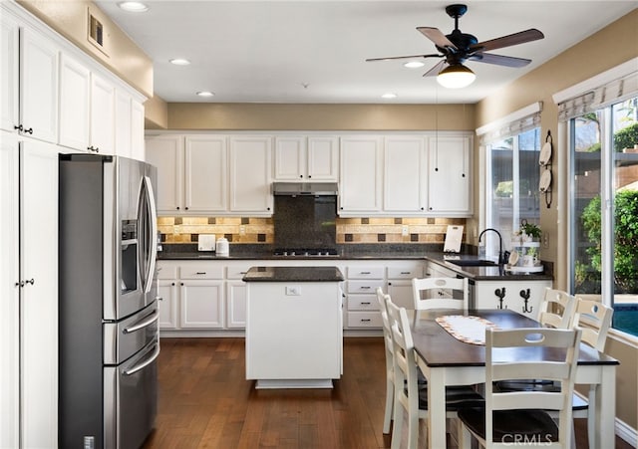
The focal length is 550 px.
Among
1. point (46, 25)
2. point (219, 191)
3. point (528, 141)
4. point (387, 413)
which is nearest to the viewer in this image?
point (46, 25)

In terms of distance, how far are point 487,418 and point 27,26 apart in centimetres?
271

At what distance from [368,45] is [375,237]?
10.2ft

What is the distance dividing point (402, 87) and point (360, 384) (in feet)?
9.62

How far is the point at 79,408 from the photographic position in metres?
2.93

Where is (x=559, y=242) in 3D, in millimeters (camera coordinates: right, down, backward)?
(1898, 141, -4367)

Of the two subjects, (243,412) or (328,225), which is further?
(328,225)

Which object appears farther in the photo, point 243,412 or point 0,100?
point 243,412

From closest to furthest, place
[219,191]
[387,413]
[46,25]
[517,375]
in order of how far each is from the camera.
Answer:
[517,375] → [46,25] → [387,413] → [219,191]

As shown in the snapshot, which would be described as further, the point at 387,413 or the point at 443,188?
the point at 443,188

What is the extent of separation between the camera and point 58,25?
9.19 feet

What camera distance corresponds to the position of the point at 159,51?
4.34 metres

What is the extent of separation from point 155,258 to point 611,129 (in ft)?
10.4

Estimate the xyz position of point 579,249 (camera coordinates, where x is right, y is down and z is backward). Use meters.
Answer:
(1.97, 0.19, -4.19)

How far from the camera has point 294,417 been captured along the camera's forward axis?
378cm

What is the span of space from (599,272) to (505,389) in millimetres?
1835

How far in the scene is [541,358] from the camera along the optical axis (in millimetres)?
2469

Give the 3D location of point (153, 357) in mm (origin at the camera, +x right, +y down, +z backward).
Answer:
(-1055, 849, -3521)

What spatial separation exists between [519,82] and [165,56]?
3.16m

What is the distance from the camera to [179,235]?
265 inches

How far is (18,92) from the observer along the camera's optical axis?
2494 mm

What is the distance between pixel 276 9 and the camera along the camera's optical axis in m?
3.45

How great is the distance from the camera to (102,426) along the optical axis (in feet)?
9.56
